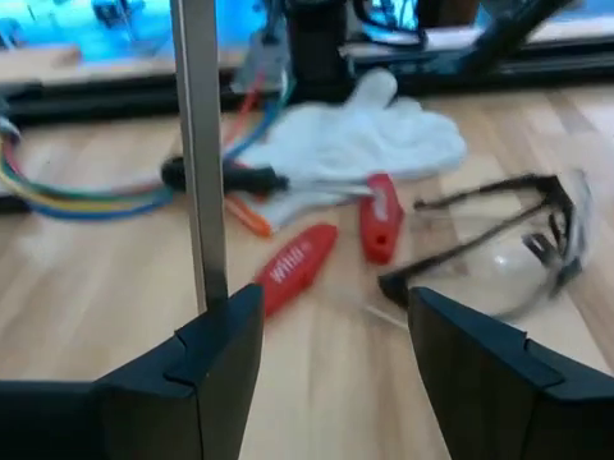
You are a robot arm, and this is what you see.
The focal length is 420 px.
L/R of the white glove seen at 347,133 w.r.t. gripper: right
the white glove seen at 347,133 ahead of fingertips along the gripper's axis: 22.6 cm
